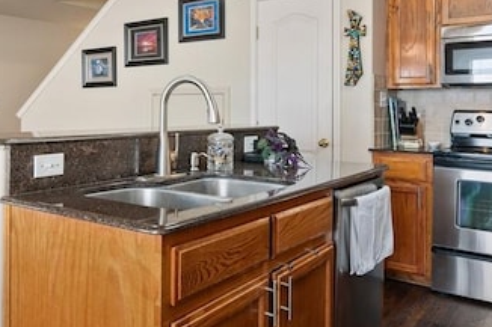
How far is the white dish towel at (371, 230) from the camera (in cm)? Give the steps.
Endpoints: (371, 192), (371, 271)
Actual size: about 33.1 cm
Size in pixels = 271 - 192 = 79 px
Focal length: about 540 px
Distance from the camera = focal length * actual size / size in pixels = 540 * 33.1 / 79 = 226.3 cm
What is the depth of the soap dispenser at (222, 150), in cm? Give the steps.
Endpoints: (220, 127), (219, 172)
Actual size: about 20.8 cm
Size in pixels = sqrt((220 - 219)^2 + (172 - 127)^2) = 45 px
Distance from the camera = focal length * actual size / size in pixels = 540 * 20.8 / 45 = 249.6 cm
